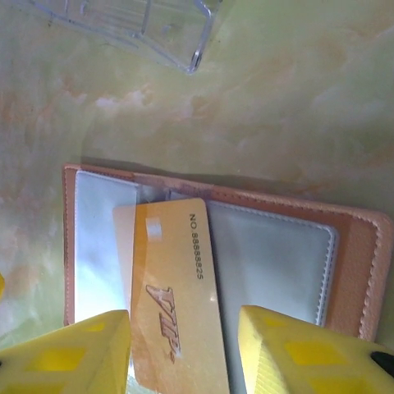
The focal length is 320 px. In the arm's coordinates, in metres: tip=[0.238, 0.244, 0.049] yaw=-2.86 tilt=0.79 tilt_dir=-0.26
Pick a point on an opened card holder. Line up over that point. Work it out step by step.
Opened card holder: at (356, 254)
Where the gripper would land: (238, 292)
Error right in the image: about 0.037 m
Error up in the image: about 0.017 m
Image right, in the arm's axes = (cos(yaw), sin(yaw)) = (cos(-2.86), sin(-2.86)) = (-0.961, -0.278)
Image up, in the arm's axes = (-sin(yaw), cos(yaw)) = (0.278, -0.961)
Move = error right * image right + error up * image up = 0.037 * (-0.961, -0.278) + 0.017 * (0.278, -0.961) = (-0.031, -0.027) m
Target = tip + move = (0.238, 0.244) + (-0.031, -0.027) = (0.207, 0.217) m
Length of the move = sqrt((-0.031)^2 + (-0.027)^2) = 0.041 m
Lined up to begin with (within 0.02 m)? 0.041 >= 0.02, so no
